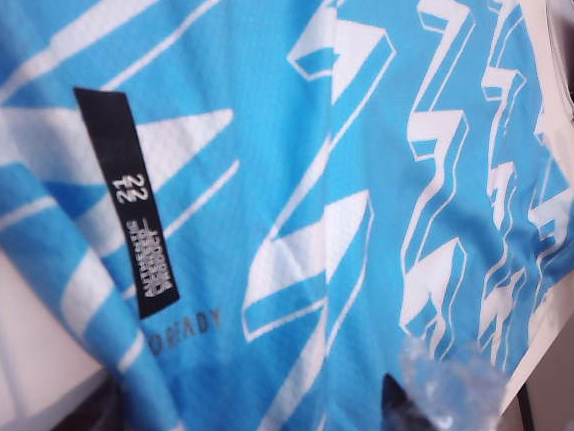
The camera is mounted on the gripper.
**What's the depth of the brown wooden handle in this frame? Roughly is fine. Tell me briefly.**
I don't see the brown wooden handle anywhere in the frame.

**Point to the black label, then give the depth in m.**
128,201, 0.09 m

